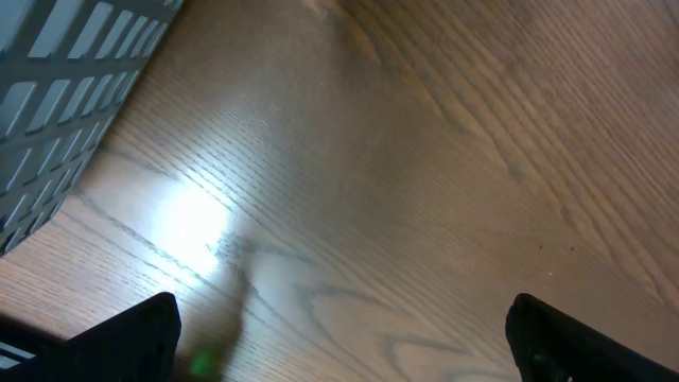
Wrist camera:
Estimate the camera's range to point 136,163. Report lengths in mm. 289
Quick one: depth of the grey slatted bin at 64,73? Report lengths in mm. 153
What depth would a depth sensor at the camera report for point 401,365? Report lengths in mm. 395
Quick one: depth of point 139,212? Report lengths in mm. 302
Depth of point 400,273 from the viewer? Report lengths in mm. 356
